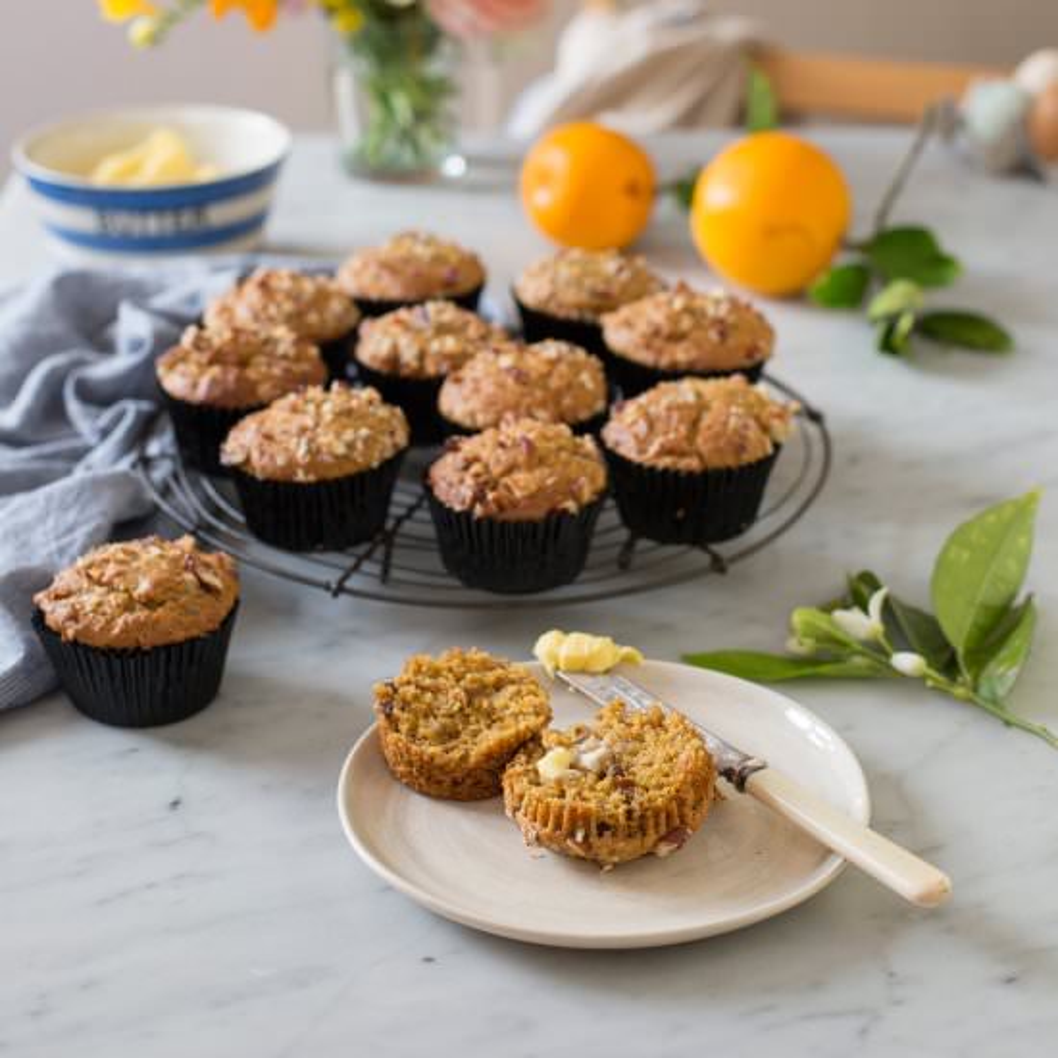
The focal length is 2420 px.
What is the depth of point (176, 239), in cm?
126.5
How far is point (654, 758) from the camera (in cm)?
79.8
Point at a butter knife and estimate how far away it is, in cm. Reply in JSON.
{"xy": [789, 801], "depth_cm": 78.7}
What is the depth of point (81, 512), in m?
0.961
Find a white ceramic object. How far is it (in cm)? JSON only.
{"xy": [639, 889], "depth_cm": 78.0}
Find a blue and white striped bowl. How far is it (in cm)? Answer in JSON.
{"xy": [154, 206], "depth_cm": 125.0}
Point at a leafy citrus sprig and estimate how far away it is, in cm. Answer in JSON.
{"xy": [906, 293], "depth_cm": 121.7}
